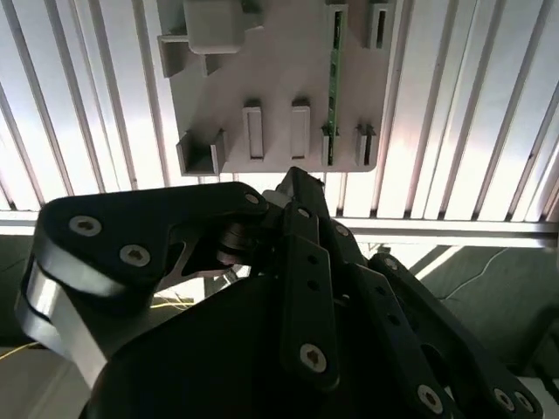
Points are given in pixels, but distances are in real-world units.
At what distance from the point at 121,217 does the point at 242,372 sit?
4.5cm

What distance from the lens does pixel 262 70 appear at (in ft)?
1.06

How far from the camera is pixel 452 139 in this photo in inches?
14.05

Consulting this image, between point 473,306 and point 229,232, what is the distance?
1.83m

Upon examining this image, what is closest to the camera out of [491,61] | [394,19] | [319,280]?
[319,280]

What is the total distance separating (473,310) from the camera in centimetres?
162.6

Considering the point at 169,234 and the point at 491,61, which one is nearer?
the point at 169,234

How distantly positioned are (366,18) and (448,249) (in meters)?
1.36

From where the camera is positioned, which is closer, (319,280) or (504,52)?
(319,280)

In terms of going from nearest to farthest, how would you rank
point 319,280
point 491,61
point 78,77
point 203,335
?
point 203,335, point 319,280, point 491,61, point 78,77

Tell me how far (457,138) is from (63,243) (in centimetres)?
37.5

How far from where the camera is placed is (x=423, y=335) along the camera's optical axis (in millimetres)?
103

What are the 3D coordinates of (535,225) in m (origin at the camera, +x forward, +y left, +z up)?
(0.404, -0.304, -0.022)

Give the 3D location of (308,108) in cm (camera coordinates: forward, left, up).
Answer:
(32.8, -2.9, 9.3)

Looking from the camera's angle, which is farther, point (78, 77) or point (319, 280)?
point (78, 77)

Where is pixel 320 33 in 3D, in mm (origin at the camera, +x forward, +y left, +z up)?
(307, -38, 155)

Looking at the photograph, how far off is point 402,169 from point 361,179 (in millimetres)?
45

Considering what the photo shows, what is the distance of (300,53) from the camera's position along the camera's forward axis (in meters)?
0.32

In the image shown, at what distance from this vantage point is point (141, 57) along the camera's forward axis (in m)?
0.33

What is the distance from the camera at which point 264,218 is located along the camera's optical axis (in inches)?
4.65

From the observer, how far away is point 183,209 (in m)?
0.10

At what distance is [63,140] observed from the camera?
37.3cm
